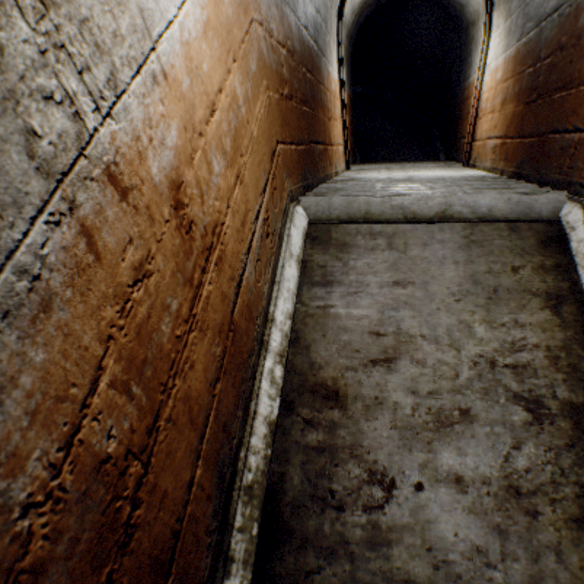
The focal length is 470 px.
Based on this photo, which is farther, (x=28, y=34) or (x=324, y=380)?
(x=324, y=380)

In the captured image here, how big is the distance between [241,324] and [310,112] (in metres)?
2.28

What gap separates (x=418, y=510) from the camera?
1899 millimetres

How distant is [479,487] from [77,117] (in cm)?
193

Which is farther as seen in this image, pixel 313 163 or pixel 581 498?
pixel 313 163

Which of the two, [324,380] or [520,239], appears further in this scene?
[520,239]

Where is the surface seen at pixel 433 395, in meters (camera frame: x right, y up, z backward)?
(0.67, -0.48, -2.18)

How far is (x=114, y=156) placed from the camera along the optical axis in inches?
40.7

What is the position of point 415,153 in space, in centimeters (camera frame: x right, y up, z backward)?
(248, 277, -908)

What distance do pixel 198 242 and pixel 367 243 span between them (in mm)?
1532

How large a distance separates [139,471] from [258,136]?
1540 millimetres

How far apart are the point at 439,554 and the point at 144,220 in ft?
5.34

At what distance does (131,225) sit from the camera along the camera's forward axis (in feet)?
3.65

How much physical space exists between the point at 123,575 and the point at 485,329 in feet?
6.23

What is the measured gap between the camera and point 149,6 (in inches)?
45.8

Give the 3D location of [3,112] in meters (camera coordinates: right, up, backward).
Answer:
(-0.45, 0.28, -0.74)

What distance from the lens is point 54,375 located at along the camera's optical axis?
873 mm

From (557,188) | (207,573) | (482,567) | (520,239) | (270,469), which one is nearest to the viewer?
(207,573)

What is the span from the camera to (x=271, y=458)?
6.93 feet

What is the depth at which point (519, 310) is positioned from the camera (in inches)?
93.7

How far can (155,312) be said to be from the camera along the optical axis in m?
1.23

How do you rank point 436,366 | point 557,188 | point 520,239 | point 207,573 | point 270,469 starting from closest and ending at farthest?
1. point 207,573
2. point 270,469
3. point 436,366
4. point 520,239
5. point 557,188

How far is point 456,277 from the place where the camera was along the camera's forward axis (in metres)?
2.57
